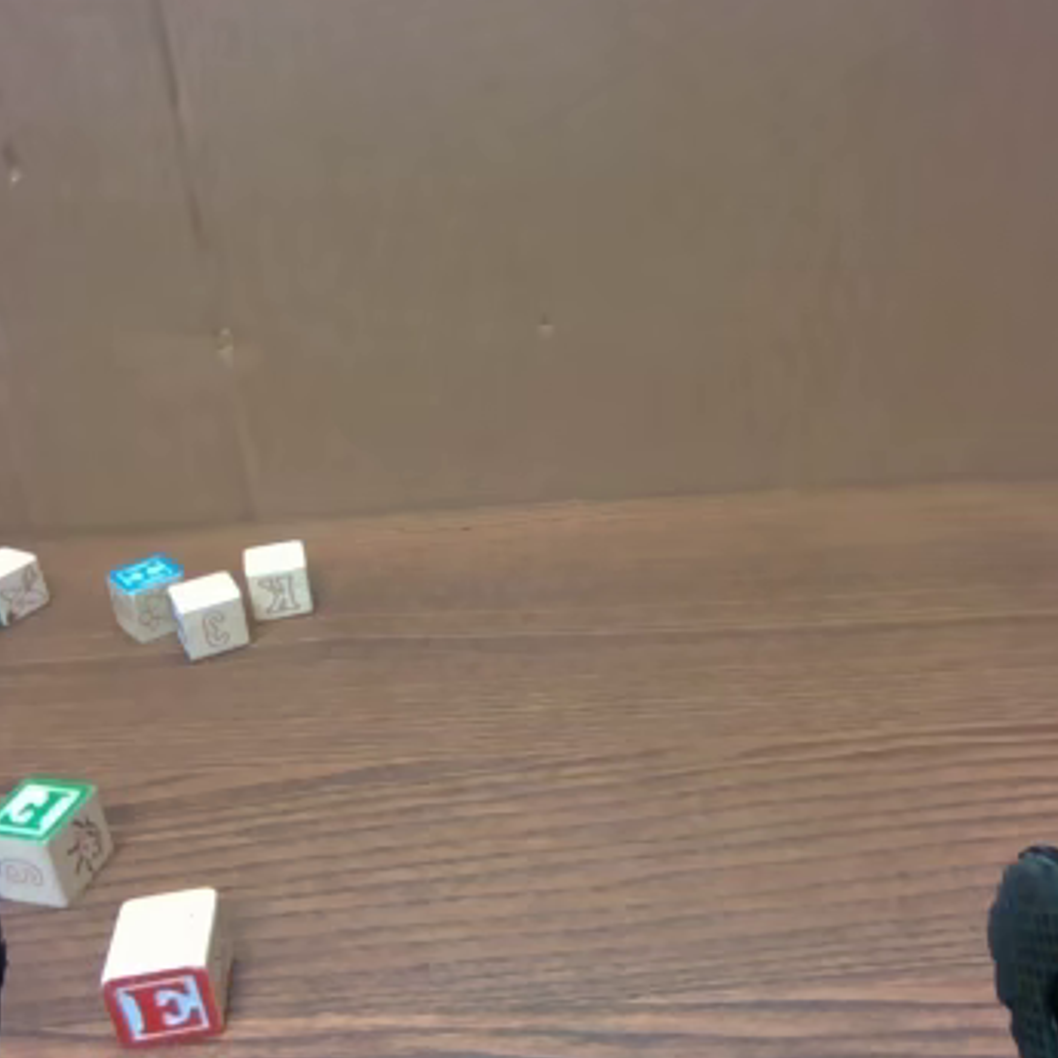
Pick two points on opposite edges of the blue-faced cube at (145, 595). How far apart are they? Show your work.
Actual size ≈ 4.1 cm
Edge pixels: (145, 559), (145, 639)
Size in the image = 639 − 559 = 80 px
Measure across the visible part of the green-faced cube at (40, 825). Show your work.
Actual size ≈ 4.7 cm
Edge pixels: (25, 780), (67, 905)
Size in the image = √((67 − 25)² + (905 − 780)²) = 132 px
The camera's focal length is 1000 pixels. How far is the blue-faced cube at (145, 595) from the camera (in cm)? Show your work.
Depth = focal length × actual size / size in the image = 1000 × 4.1 / 80 = 51.2 cm
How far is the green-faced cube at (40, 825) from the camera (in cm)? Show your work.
Depth = focal length × actual size / size in the image = 1000 × 4.7 / 132 = 35.6 cm
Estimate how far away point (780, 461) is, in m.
0.622
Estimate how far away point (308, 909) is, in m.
0.341
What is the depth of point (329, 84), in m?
0.530
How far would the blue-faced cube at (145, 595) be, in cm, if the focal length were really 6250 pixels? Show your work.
Depth = focal length × actual size / size in the image = 6250 × 4.1 / 80 = 320.3 cm
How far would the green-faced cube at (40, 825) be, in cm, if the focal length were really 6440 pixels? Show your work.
Depth = focal length × actual size / size in the image = 6440 × 4.7 / 132 = 229.3 cm
